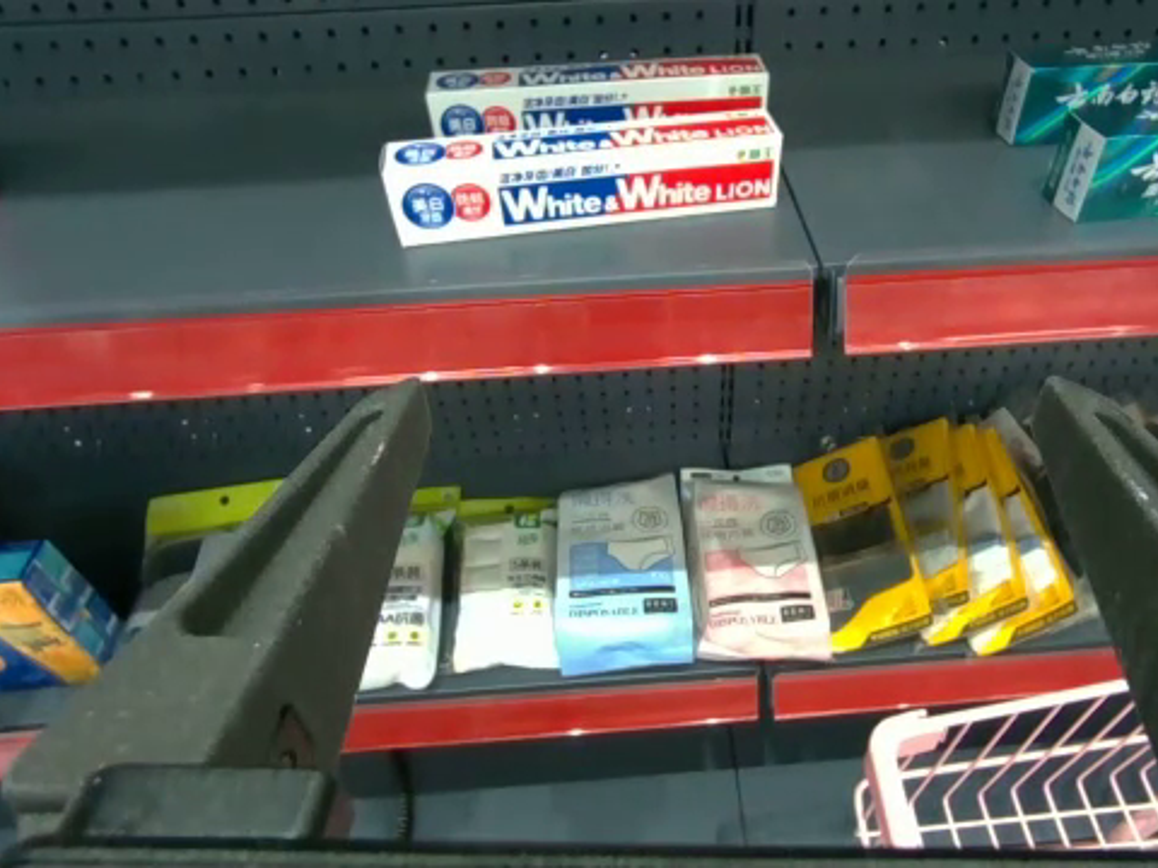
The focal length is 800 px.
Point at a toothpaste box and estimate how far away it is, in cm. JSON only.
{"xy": [531, 97], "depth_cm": 47.7}
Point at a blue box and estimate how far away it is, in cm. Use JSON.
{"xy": [6, 623], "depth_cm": 64.3}
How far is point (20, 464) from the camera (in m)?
0.803
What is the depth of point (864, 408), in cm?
84.7
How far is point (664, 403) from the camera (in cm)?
81.6
